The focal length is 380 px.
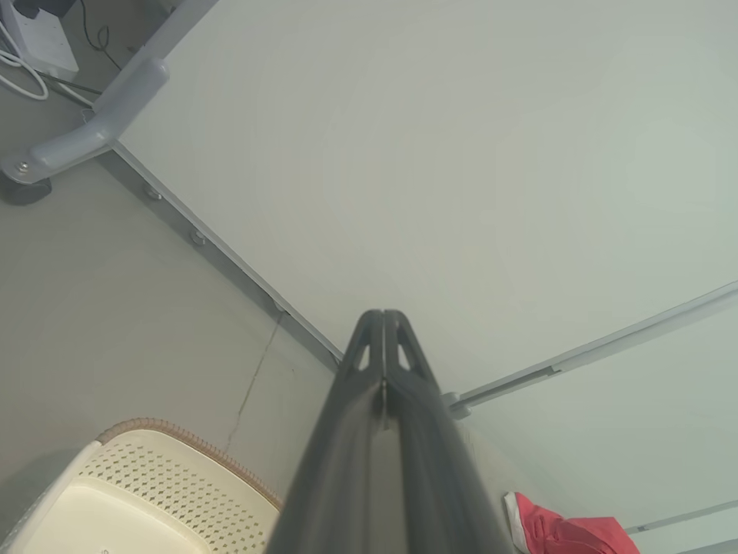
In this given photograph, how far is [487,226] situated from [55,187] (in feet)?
2.424

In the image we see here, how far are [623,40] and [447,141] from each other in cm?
28.9

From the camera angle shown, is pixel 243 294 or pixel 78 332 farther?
pixel 243 294

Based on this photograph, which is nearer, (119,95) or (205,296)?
(119,95)

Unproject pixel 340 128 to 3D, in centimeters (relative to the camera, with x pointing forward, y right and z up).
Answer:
(63.3, -4.5, 24.5)

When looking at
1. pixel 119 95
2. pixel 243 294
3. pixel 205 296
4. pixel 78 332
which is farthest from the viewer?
pixel 243 294

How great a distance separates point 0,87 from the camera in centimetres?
62.0

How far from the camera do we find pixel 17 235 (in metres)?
0.536

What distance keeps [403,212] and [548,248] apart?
0.300m

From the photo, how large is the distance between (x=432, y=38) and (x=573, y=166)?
12.51 inches

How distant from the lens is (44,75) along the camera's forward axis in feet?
2.296

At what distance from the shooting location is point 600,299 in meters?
0.798

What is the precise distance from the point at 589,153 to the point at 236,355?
750 millimetres

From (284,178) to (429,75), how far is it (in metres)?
0.298

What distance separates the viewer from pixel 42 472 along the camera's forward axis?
16.74 inches

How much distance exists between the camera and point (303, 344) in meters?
0.957

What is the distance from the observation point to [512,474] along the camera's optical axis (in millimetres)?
679

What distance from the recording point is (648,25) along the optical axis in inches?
20.29

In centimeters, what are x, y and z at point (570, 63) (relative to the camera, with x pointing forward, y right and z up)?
(55.3, 30.4, 32.2)

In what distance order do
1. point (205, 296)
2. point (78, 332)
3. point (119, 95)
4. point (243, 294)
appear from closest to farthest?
point (78, 332) → point (119, 95) → point (205, 296) → point (243, 294)

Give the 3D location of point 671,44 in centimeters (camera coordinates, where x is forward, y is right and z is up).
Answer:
(52.4, 44.7, 34.6)

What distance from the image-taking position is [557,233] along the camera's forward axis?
0.714 m

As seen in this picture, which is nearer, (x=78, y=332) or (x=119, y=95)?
(x=78, y=332)
